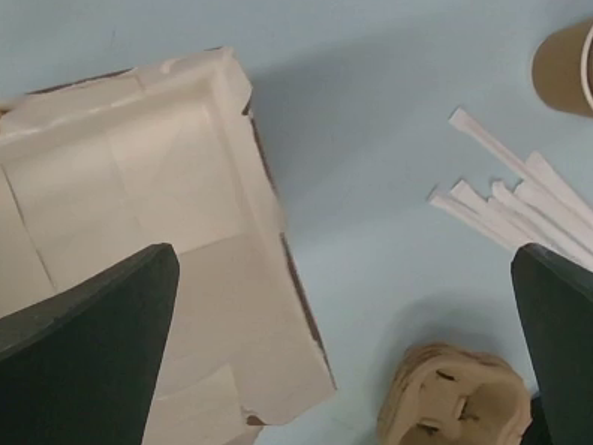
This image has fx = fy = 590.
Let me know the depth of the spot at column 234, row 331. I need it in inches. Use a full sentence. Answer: From the viewpoint of this photo, the spot at column 234, row 331 is 17.8 in away.
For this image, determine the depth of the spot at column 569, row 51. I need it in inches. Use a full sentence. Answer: The image puts the spot at column 569, row 51 at a depth of 15.4 in.
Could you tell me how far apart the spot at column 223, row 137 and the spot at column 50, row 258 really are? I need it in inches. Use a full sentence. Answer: The direct distance between the spot at column 223, row 137 and the spot at column 50, row 258 works out to 5.8 in.
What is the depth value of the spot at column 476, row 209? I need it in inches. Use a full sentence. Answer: The image puts the spot at column 476, row 209 at a depth of 18.4 in.
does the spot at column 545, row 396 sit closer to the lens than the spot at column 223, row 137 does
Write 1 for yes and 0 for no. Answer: 1
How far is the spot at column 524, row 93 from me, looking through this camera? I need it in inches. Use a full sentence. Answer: The camera is separated from the spot at column 524, row 93 by 18.0 in.
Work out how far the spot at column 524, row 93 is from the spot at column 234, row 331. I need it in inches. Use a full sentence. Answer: The vector from the spot at column 524, row 93 to the spot at column 234, row 331 has a length of 11.7 in.
